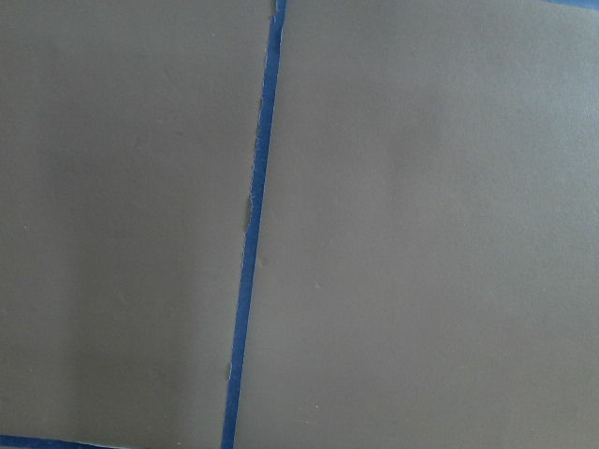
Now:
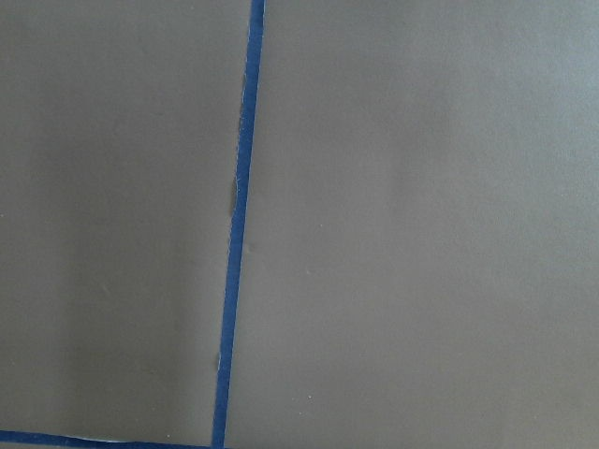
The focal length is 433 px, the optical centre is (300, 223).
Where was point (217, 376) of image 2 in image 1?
[228, 385]
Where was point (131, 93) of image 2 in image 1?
[153, 113]
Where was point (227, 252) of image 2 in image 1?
[241, 265]
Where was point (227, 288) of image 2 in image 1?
[240, 300]
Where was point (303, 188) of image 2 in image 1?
[314, 206]
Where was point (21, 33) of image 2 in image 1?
[50, 55]
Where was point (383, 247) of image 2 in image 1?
[389, 263]
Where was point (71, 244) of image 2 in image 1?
[91, 256]
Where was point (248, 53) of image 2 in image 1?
[265, 78]
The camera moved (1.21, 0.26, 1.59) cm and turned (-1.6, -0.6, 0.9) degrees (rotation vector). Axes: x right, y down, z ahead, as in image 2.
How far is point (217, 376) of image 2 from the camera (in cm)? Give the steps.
Same point in image 1: (228, 385)
Lens distortion: small
Without the rotation = (228, 385) rotated by (1.6, 0.6, -0.9) degrees = (236, 372)
Parallax in x = 236 - 217 = 19 px
Pixels from centre = 236 - 300 = -64 px
Depth = (focal length × move right - pixels from centre × move ahead) / parallax = (433 × 1.21 - (-64) × 1.59) / 19 = (523.93 - (-101.76)) / 19 = 625.69 / 19 = 32.9 cm
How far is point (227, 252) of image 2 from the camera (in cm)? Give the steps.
Same point in image 1: (241, 265)
Lens distortion: small
Without the rotation = (241, 265) rotated by (1.6, 0.6, -0.9) degrees = (246, 254)
Parallax in x = 246 - 227 = 19 px
Pixels from centre = 246 - 300 = -54 px
Depth = (focal length × move right - pixels from centre × move ahead) / parallax = (433 × 1.21 - (-54) × 1.59) / 19 = (523.93 - (-85.86)) / 19 = 609.79 / 19 = 32.1 cm
